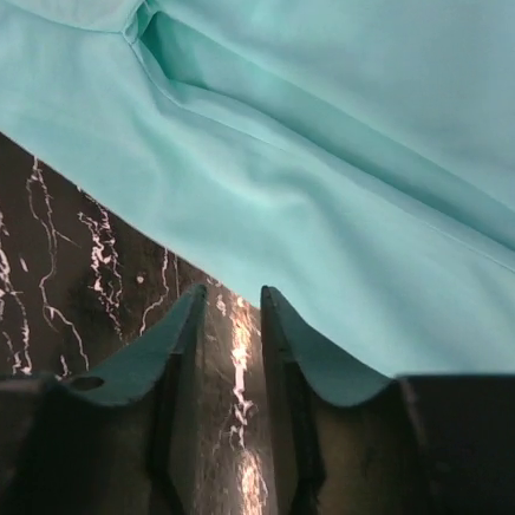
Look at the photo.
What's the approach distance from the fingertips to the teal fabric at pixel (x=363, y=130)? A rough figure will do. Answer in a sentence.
In the pointing direction, the distance still to close between the jaws and the teal fabric at pixel (x=363, y=130) is 5 in.
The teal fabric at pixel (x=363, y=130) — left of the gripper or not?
no
